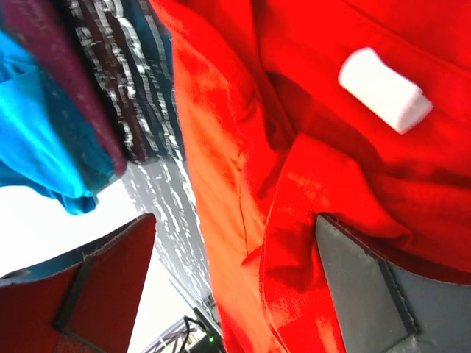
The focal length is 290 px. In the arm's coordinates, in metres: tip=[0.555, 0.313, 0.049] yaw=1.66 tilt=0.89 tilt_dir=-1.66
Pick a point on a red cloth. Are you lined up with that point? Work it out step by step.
Red cloth: at (285, 148)
Where the gripper would land, going straight down: (286, 183)
Error right in the image ≈ 0.006 m
Error up in the image ≈ 0.034 m
Image right, in the arm's axes = (cos(yaw), sin(yaw)) = (cos(1.66), sin(1.66)) = (-0.089, 0.996)
Image up, in the arm's axes = (-sin(yaw), cos(yaw)) = (-0.996, -0.089)
Move = error right × image right + error up × image up = 0.006 × (-0.089, 0.996) + 0.034 × (-0.996, -0.089) = (-0.034, 0.003) m
Target = tip + move = (0.555, 0.313) + (-0.034, 0.003) = (0.521, 0.316) m
Distance to move = √((-0.034)² + 0.003²) = 0.034 m
Lined up (within 0.02 m)? 0.034 ≥ 0.02, so no
